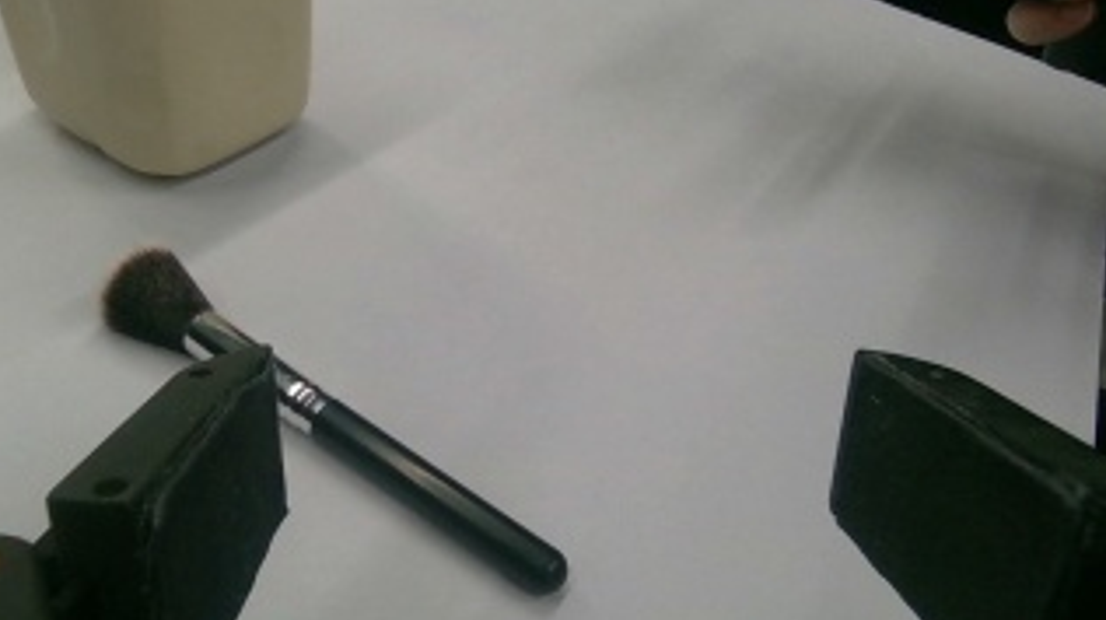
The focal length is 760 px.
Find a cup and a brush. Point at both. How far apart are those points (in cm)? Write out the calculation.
Cup: at (162, 54), depth ≈ 22.5 cm
Brush: at (344, 436), depth ≈ 19.6 cm
Difference in the image plane ≈ 12.6 cm
Depth difference = 22.5 - 19.6 = 2.9 cm
Distance = sqrt(difference in the image plane^2 + depth difference^2) = sqrt(12.6^2 + 2.9^2) = 12.9 cm
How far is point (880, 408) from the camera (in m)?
0.093
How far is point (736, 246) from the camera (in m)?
0.301
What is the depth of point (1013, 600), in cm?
7.4
